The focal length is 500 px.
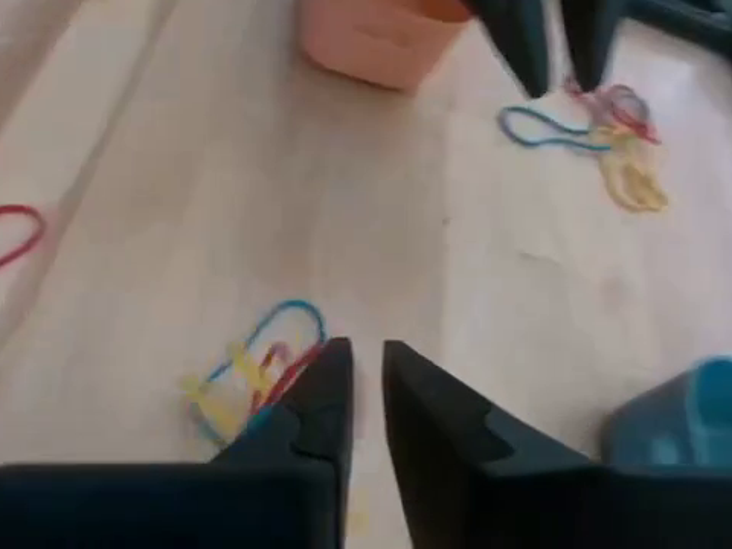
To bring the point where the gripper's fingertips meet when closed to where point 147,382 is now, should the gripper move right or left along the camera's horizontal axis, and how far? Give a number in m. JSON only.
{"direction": "left", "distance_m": 0.091}

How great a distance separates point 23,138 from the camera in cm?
22.4

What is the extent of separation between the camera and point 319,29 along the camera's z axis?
0.950 feet

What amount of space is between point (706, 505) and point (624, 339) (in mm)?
290

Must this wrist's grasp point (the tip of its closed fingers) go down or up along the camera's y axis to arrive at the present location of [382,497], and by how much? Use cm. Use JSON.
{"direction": "down", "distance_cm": 7.5}

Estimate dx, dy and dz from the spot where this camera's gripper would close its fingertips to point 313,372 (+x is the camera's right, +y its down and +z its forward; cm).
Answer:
(-1.0, -0.2, -2.4)

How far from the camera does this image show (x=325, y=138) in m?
0.292

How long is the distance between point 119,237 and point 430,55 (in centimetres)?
20.7

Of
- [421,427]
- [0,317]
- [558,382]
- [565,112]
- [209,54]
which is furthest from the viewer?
[565,112]

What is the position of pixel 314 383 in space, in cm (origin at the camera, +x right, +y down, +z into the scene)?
(-0.9, 1.8, 8.1)

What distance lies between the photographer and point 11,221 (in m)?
0.204

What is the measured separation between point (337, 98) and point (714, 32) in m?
0.427

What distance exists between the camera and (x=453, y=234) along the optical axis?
0.291 meters

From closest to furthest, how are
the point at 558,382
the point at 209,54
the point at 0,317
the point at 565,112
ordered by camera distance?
the point at 0,317
the point at 558,382
the point at 209,54
the point at 565,112

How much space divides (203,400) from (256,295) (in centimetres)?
5.5

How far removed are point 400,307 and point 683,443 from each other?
0.428 ft

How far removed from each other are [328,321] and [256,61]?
17.4 centimetres

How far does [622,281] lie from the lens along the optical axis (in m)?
0.322

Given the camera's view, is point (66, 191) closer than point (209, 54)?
Yes

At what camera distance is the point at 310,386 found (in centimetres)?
8.0

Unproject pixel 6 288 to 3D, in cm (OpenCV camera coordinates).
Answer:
(-14.9, 0.6, 19.1)

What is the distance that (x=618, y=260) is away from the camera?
13.00 inches

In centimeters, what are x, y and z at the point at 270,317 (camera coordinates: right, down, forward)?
(-4.5, 2.0, 22.8)

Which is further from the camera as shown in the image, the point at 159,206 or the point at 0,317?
the point at 159,206

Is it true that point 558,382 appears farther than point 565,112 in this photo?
No

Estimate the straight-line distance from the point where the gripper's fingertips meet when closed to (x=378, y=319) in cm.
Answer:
13.9

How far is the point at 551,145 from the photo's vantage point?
363 millimetres
